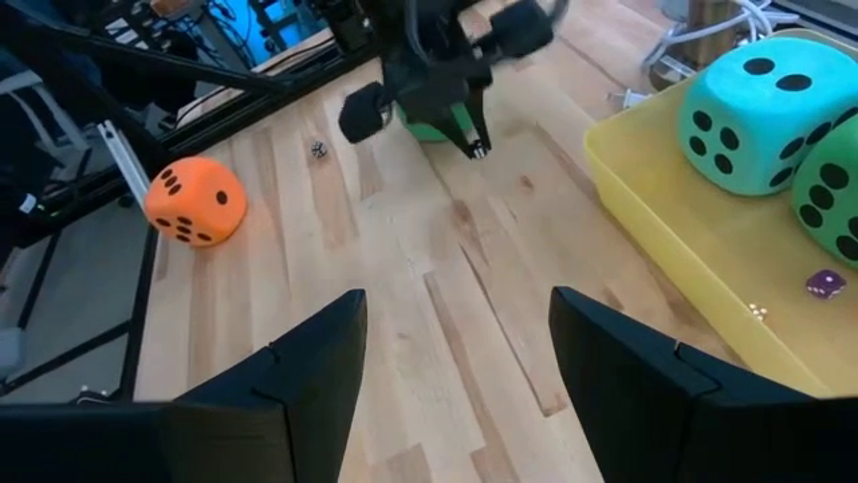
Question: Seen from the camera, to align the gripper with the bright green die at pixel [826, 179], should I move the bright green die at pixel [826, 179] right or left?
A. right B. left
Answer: B

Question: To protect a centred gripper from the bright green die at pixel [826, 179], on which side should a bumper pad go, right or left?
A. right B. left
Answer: A

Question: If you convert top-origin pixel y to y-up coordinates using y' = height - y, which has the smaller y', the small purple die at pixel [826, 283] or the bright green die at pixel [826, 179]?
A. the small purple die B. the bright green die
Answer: A

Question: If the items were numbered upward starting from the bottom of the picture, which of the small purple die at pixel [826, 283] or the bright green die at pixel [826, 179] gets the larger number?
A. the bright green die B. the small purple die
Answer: A

